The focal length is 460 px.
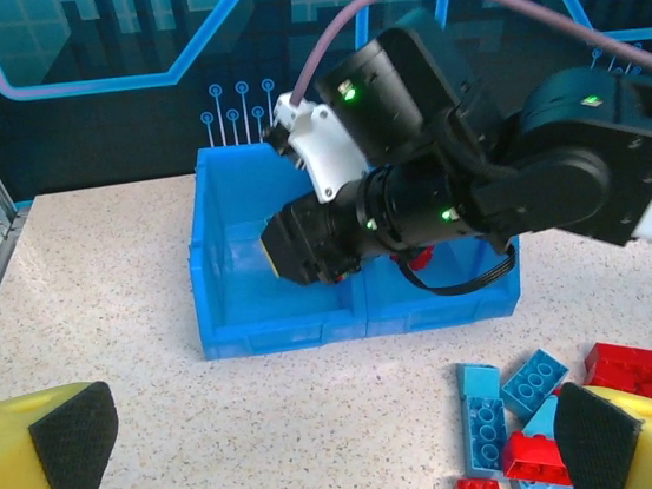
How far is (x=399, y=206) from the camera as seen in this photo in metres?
0.274

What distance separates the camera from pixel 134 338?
1.568 feet

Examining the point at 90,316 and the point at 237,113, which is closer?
the point at 90,316

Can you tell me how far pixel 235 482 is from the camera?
371 mm

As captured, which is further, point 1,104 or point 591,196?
point 1,104

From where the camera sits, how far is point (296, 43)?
24.57 inches

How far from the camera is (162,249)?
0.582 metres

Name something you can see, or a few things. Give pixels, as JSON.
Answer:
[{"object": "red lego", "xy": [419, 259]}]

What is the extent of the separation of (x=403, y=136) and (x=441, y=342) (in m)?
0.289

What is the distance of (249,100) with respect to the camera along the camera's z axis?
0.662m

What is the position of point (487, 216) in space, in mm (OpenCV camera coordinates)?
(82, -14, 233)

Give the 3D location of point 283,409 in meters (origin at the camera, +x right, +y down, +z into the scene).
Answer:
(-0.039, 0.150, 0.419)

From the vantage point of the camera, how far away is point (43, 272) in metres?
0.552

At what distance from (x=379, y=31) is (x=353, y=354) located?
0.448 meters

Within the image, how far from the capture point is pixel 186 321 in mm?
496

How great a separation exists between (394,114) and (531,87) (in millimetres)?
631

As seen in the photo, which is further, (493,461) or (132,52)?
(132,52)

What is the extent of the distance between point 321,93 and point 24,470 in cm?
21.9
